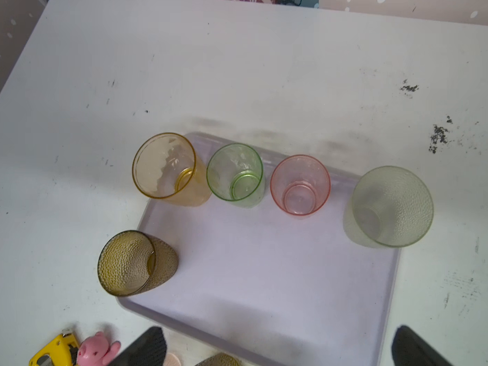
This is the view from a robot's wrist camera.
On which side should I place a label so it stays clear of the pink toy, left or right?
Right.
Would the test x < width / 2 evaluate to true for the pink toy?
Yes.
